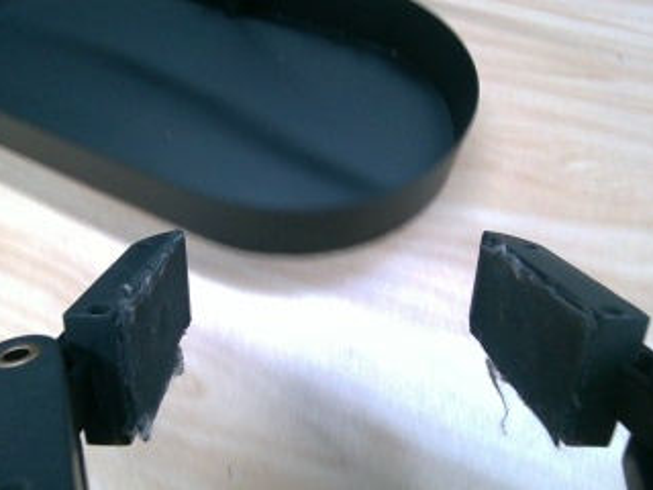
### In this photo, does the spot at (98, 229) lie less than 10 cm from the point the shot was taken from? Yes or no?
No.

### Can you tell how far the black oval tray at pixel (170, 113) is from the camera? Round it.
Approx. 20 cm.

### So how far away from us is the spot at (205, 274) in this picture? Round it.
Approx. 16 cm.

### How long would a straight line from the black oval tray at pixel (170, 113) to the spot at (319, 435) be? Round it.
Approx. 16 cm.

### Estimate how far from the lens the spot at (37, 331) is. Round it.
Approx. 14 cm.

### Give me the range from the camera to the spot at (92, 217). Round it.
Approx. 17 cm.

